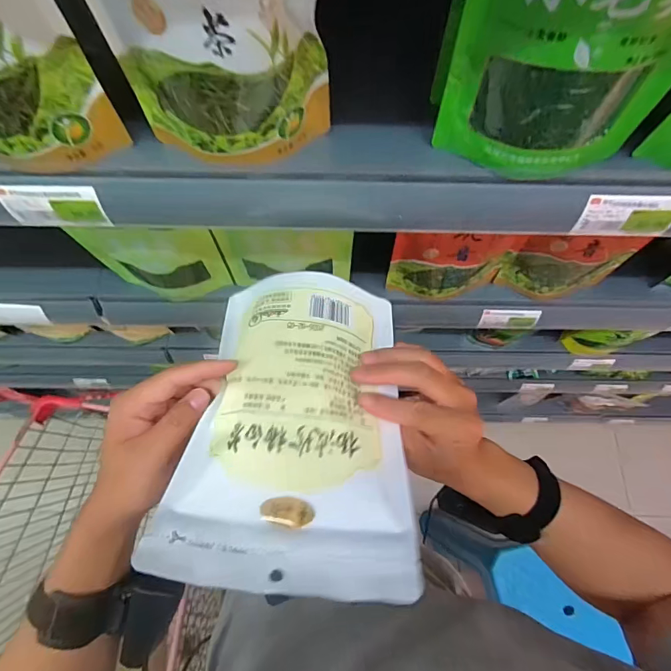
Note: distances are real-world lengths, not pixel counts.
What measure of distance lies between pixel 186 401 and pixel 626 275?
61.2 cm

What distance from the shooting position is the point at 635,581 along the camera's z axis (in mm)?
345

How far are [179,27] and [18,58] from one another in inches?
4.12

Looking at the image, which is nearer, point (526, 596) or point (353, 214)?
point (353, 214)

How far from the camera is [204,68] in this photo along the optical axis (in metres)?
0.25

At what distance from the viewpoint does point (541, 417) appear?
1.25 m

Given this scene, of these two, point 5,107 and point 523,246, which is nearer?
point 5,107

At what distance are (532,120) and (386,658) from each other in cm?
37.2

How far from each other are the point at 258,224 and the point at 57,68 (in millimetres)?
204

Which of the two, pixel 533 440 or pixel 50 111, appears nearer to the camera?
pixel 50 111

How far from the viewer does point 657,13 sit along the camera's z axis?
22.4cm

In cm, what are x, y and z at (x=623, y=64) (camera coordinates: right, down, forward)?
(17.2, -16.2, 24.7)

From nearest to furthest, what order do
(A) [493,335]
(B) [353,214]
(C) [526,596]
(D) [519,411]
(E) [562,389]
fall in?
(B) [353,214] → (A) [493,335] → (C) [526,596] → (E) [562,389] → (D) [519,411]

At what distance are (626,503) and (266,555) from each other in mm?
1506

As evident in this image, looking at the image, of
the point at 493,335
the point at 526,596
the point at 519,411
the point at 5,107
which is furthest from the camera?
the point at 519,411

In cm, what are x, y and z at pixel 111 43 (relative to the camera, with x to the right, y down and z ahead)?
(-13.9, -18.1, 25.6)

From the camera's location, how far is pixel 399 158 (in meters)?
0.34

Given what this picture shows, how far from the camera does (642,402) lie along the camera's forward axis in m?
1.08

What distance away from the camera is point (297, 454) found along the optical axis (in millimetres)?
251

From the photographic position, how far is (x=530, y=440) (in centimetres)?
152.6

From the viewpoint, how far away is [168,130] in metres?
0.31

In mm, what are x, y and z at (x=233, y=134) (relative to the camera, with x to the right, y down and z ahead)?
(-73, -143, 294)

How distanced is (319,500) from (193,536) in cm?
7.2
